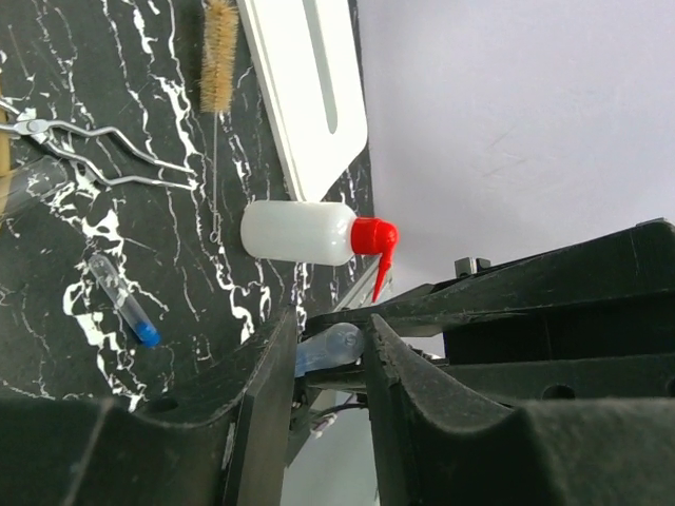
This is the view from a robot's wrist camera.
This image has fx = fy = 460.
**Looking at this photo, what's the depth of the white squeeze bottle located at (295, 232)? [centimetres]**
Roughly 42.2 centimetres.

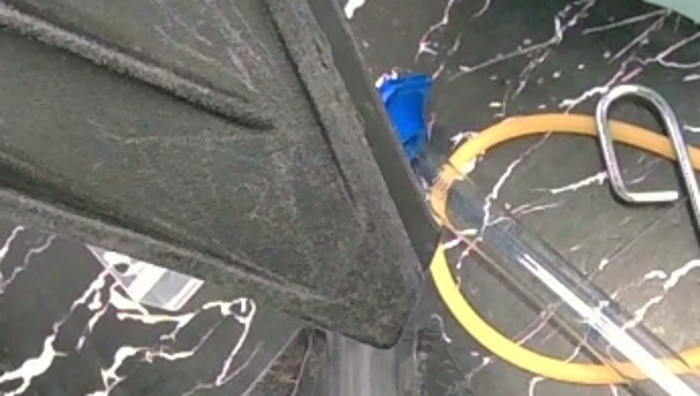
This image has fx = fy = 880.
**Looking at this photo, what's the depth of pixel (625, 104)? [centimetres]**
Roughly 34.9 centimetres.

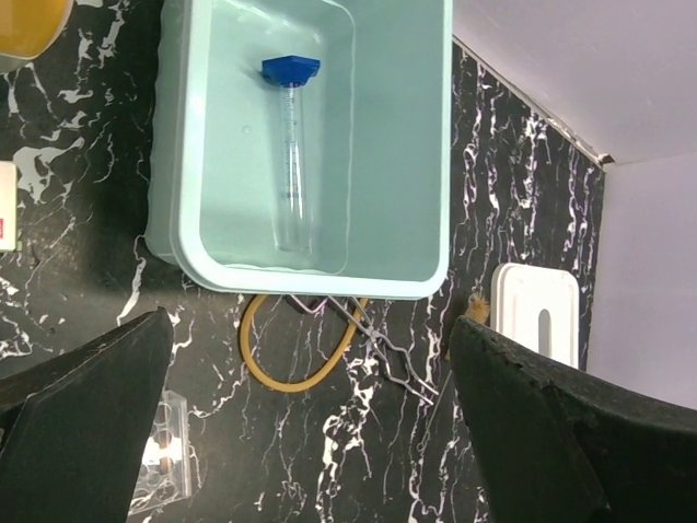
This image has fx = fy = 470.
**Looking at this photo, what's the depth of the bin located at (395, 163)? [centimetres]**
Roughly 39.7 centimetres.

